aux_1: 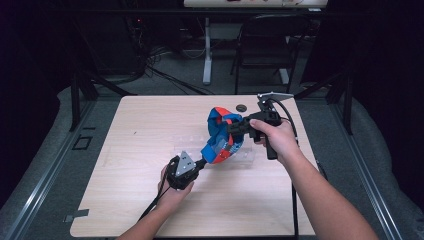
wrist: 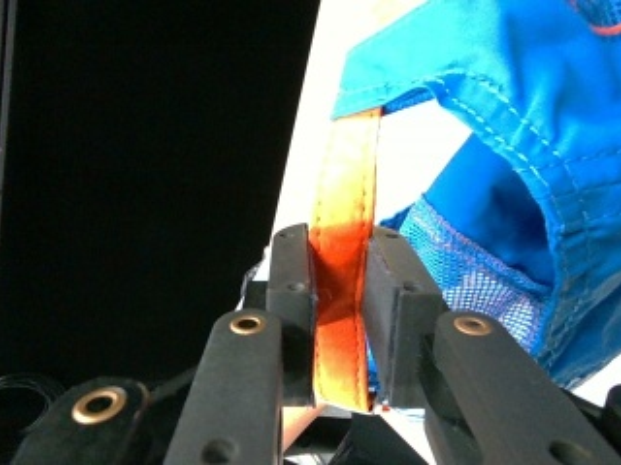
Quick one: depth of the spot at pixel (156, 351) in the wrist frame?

1.39 m

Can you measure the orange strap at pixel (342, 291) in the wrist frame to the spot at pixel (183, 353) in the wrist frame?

1.45 m

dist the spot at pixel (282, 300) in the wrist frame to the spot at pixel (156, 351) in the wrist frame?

1.46 m

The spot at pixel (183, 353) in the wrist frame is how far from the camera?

1.44 m

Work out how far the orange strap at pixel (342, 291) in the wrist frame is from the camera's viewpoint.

0.11 m

